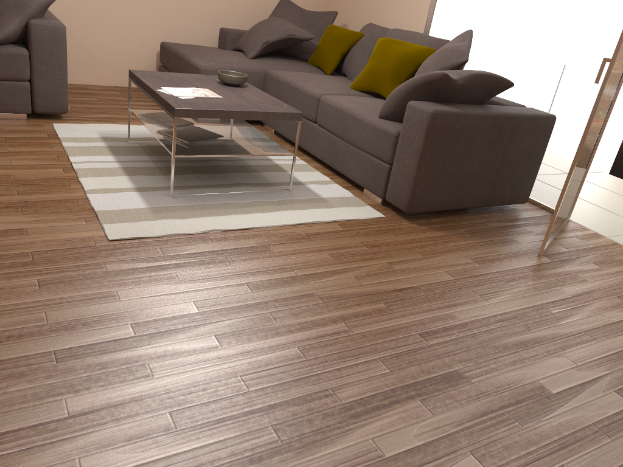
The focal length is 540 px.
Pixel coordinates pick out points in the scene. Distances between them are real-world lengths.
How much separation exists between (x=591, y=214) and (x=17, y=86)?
15.3 ft

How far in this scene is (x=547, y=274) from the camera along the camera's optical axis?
3205 millimetres

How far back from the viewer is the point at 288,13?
5.82 metres

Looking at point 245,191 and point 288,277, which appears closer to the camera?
point 288,277

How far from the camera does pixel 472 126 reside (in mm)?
3517

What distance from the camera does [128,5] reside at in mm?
5611

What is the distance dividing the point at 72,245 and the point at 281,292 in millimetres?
1046

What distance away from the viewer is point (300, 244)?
9.96 ft

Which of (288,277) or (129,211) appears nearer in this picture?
(288,277)

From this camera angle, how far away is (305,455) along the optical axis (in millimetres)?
1679

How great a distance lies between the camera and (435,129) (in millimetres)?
3368

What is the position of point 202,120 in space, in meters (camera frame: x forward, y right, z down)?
(4.10, -0.82, -0.86)

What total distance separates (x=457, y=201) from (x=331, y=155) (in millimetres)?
1070

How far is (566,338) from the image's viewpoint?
2571 mm

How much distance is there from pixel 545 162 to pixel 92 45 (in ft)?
15.0

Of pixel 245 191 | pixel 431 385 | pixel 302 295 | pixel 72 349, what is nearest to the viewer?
pixel 72 349

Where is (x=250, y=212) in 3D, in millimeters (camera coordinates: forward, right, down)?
(3315, -372, -129)

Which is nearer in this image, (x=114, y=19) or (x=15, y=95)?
(x=15, y=95)

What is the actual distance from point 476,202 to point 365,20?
3133 millimetres

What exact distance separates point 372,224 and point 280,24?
9.53 feet

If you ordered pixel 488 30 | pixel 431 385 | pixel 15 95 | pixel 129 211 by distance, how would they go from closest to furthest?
pixel 431 385
pixel 129 211
pixel 15 95
pixel 488 30

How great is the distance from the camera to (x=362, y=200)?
12.6 ft

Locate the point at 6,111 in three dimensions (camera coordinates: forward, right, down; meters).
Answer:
(4.19, -2.37, -0.95)
